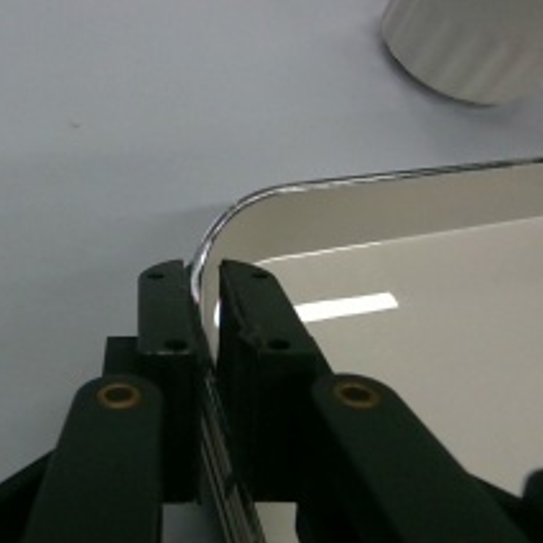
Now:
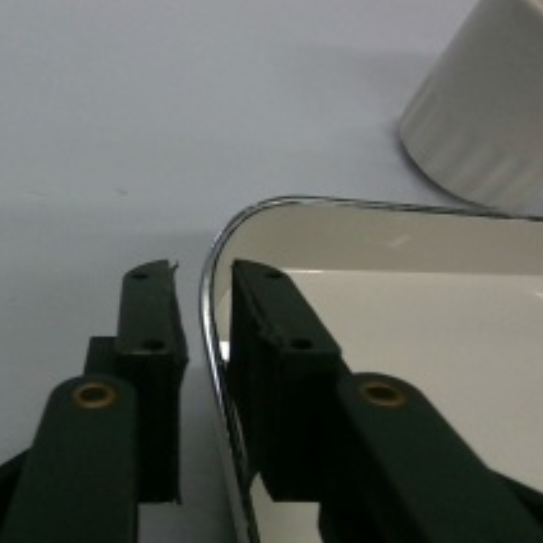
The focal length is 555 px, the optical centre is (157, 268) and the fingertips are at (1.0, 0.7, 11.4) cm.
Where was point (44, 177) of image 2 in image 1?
out of view
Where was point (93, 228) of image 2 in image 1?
[48, 170]
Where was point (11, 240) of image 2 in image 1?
out of view
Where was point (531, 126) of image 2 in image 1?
[524, 4]
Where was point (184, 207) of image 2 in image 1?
[150, 139]
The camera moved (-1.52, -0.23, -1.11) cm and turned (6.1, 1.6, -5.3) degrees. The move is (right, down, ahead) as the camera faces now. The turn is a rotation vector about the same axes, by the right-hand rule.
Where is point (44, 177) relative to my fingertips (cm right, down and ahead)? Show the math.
Same point in image 1: out of view, so can't triangulate
Depth by eye ~ 18.0 cm
Right of the camera = (x - centre x) * depth / focal length = (44 - 157) * 18.0 / 555 = -3.7 cm
Down from the camera = (y - centre y) * depth / focal length = (177 - 268) * 18.0 / 555 = -3.0 cm
From the fingertips = (right, down, depth) - fingertips = (-3.7, -3.0, 18.0) - (1.0, 0.7, 11.4) = (-4.7, -3.7, 6.6) cm
Would the fingertips close on that exact spot? no
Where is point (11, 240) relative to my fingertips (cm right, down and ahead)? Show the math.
Same point in image 1: out of view, so can't triangulate
Depth by eye ~ 16.4 cm
Right of the camera = (x - centre x) * depth / focal length = (11 - 157) * 16.4 / 555 = -4.3 cm
Down from the camera = (y - centre y) * depth / focal length = (240 - 268) * 16.4 / 555 = -0.8 cm
From the fingertips = (right, down, depth) - fingertips = (-4.3, -0.8, 16.4) - (1.0, 0.7, 11.4) = (-5.3, -1.5, 5.0) cm
Would the fingertips close on that exact spot? no
